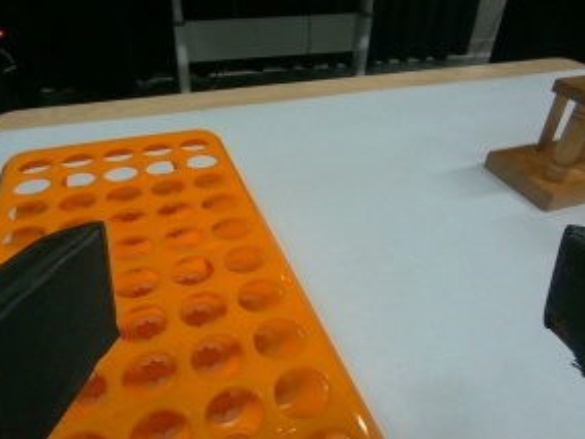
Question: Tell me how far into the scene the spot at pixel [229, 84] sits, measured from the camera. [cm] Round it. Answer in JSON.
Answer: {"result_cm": 215}

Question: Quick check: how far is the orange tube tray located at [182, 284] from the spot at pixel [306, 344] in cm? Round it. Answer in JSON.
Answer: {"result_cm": 6}

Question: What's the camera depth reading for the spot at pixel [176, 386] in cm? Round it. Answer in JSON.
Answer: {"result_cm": 14}

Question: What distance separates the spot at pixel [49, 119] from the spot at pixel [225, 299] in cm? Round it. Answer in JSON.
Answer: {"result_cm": 38}

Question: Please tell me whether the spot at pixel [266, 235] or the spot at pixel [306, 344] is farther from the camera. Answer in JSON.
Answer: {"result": "spot at pixel [266, 235]"}

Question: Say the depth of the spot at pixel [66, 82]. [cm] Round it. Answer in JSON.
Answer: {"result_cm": 180}

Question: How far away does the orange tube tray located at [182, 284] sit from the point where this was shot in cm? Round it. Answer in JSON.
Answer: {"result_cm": 19}

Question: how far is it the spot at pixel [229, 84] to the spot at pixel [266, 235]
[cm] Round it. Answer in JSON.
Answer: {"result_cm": 207}

